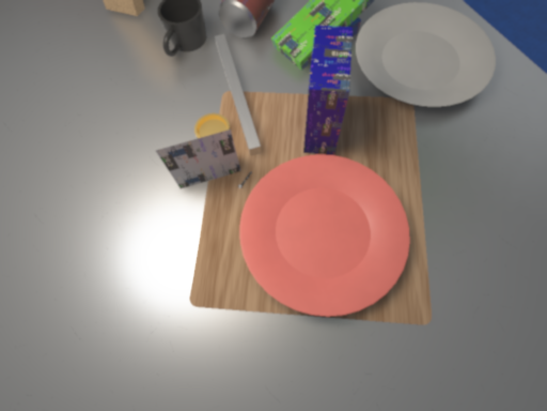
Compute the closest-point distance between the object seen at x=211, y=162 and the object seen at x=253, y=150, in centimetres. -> 2.1
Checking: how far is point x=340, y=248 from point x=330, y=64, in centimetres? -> 24.2
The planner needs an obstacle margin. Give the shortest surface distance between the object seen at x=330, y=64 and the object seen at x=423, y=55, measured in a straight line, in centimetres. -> 5.5
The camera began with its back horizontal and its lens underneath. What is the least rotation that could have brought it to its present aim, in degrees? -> 22
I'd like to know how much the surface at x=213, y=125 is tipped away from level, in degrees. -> 1
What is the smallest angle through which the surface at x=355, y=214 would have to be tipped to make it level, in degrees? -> 0
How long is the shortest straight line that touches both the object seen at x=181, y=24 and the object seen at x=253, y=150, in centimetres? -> 2.1
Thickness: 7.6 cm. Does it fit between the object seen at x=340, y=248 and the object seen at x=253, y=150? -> No
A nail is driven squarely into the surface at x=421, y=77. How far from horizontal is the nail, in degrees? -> 90
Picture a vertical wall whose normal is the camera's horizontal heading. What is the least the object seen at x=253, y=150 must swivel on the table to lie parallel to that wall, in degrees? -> 74
